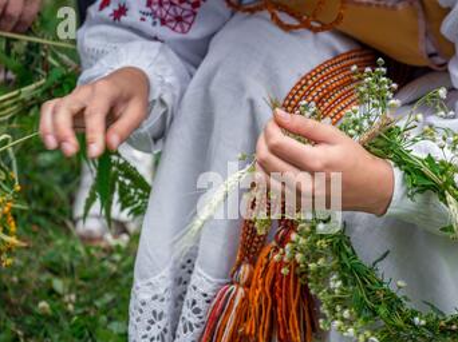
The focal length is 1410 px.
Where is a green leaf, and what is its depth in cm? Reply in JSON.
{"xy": [105, 186], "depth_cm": 150.7}
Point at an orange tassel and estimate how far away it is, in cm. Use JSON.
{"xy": [280, 298], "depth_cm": 141.2}
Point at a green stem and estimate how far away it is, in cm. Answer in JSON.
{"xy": [32, 39], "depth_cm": 157.9}
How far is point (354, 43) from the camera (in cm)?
149.7
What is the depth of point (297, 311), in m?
1.43
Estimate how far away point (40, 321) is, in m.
1.74
